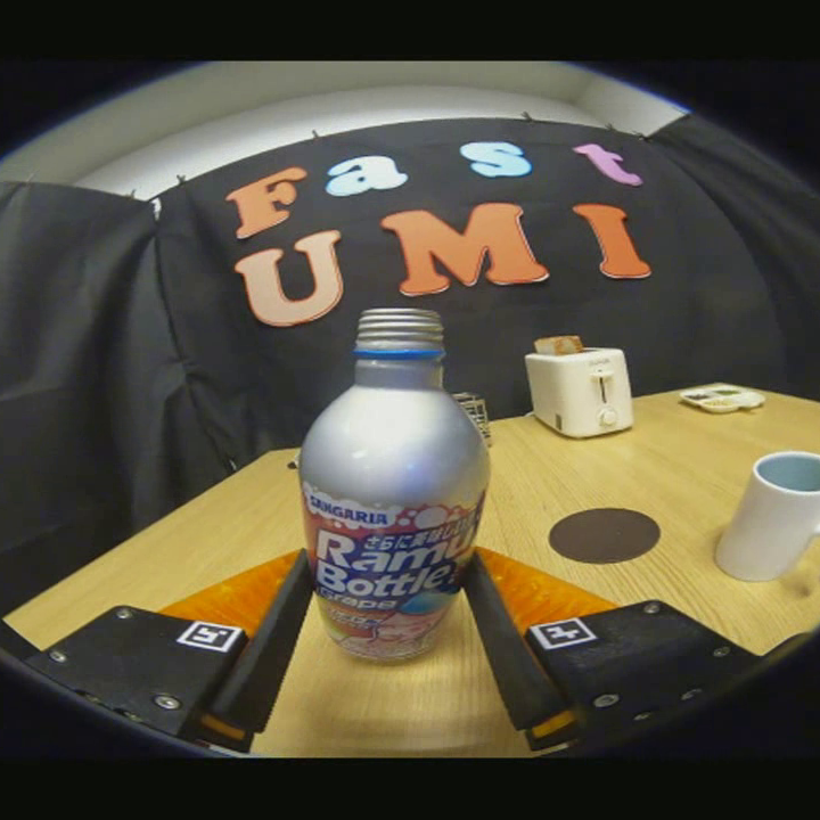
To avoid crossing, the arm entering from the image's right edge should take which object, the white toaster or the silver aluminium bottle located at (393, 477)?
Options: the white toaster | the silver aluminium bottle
the white toaster
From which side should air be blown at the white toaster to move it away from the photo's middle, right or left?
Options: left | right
left
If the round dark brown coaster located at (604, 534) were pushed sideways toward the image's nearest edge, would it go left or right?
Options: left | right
right
